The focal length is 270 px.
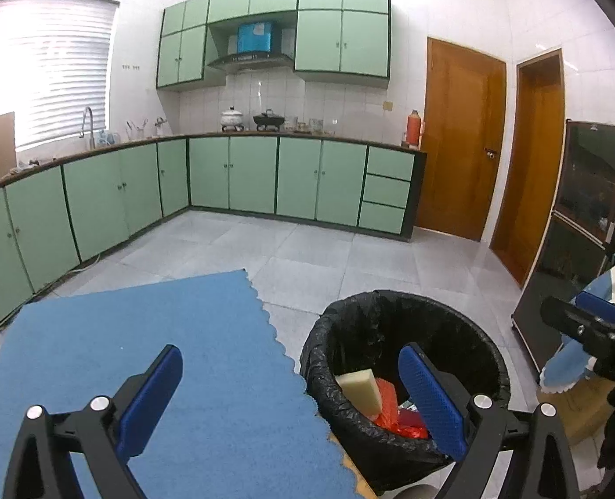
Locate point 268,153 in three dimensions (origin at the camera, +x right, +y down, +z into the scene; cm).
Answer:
(-31.4, -80.5, 212.9)

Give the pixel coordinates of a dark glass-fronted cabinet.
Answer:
(580,216)

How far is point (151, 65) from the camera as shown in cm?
193.5

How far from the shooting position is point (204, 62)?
196.6cm

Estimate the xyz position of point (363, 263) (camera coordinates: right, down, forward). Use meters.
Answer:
(0.375, 0.088, 1.763)

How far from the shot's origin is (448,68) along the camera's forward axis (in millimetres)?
1861

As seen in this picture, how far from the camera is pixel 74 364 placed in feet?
0.880

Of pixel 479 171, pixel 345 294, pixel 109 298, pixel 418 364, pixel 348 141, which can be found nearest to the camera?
pixel 418 364

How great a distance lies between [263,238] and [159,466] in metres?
1.831

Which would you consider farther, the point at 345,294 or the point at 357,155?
the point at 357,155

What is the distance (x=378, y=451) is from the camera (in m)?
0.235

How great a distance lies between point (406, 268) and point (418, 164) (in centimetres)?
81.7

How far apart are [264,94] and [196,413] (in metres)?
2.779

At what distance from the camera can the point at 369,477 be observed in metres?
0.264

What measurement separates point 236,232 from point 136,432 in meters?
2.071

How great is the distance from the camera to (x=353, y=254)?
1856 millimetres

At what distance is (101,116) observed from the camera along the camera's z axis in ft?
5.293

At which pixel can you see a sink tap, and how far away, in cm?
[92, 139], 152.4 cm

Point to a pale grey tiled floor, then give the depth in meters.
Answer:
[334,255], 1.833 meters

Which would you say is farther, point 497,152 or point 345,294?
point 497,152
